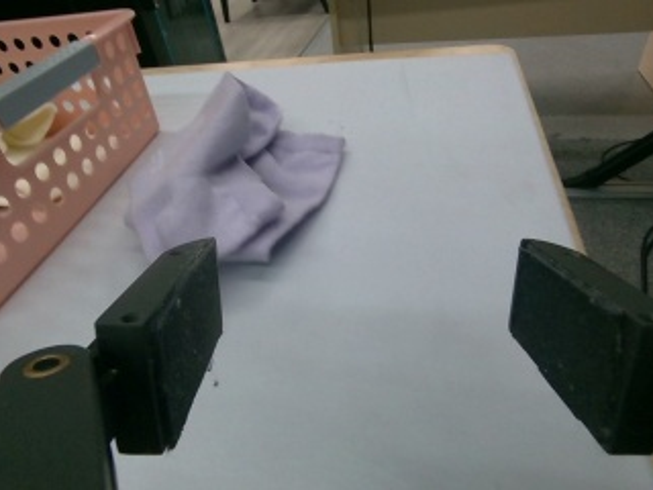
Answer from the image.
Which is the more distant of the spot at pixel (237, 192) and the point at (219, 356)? the spot at pixel (237, 192)
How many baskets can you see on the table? Just one.
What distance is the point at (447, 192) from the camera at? 23.3 cm
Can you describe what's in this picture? A crumpled light purple cloth lies on a white table beside a pink basket with round holes, with two dark gripper fingers in the foreground.
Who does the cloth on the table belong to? The photo can't tell me that.
